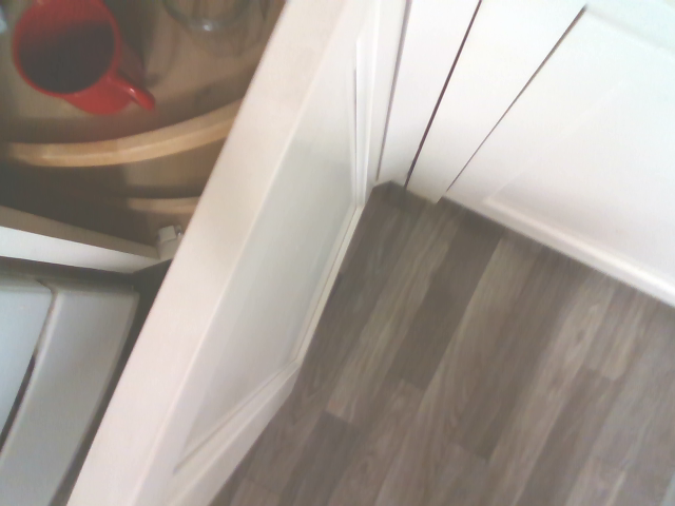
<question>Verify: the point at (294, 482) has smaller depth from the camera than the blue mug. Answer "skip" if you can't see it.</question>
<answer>skip</answer>
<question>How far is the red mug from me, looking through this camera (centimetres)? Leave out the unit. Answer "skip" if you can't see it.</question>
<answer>56.0</answer>
